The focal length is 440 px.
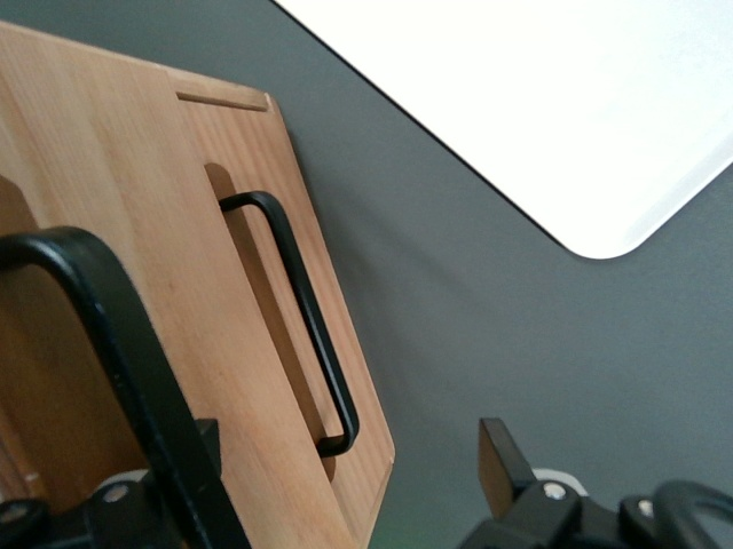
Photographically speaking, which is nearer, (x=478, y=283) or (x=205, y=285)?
(x=205, y=285)

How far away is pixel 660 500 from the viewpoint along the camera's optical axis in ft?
0.288

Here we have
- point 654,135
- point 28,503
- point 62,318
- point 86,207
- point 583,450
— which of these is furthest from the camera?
point 583,450

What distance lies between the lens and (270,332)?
0.880 ft

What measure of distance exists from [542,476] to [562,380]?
283 mm

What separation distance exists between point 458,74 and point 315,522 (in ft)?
1.001

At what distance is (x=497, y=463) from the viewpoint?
0.110 m

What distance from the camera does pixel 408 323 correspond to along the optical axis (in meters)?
0.385

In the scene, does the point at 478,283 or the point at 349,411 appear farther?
the point at 478,283

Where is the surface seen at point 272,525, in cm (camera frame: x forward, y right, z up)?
(20.4, -4.6, -11.7)

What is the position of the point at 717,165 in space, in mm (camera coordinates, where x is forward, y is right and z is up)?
(292, 231, 74)

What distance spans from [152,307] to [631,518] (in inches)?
6.60

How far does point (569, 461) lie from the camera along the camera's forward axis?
38.1 centimetres

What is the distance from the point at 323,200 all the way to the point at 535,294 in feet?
0.622

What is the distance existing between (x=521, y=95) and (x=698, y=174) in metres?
0.130

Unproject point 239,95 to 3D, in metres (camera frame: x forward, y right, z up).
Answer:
(0.313, -0.094, 0.128)

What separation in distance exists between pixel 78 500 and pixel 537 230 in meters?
0.313

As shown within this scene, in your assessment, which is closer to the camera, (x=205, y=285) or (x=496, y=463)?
(x=496, y=463)

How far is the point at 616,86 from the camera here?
295 millimetres

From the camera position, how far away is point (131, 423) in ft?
0.342

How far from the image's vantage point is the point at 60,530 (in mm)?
96

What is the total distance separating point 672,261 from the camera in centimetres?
31.7

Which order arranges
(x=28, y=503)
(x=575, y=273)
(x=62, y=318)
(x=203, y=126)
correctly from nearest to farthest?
(x=28, y=503) → (x=62, y=318) → (x=203, y=126) → (x=575, y=273)
